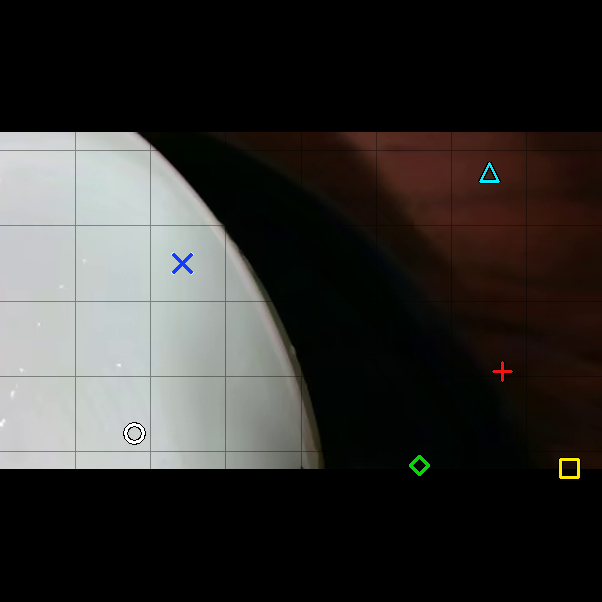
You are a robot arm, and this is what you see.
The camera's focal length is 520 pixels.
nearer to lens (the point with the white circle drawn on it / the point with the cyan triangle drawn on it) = The point with the white circle drawn on it.
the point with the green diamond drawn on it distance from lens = 5.3 inches.
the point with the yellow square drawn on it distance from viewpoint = 5.1 inches.
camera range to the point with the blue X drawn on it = 4.8 inches.
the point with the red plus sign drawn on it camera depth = 5.4 inches.
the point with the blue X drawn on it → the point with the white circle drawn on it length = 1.7 inches.
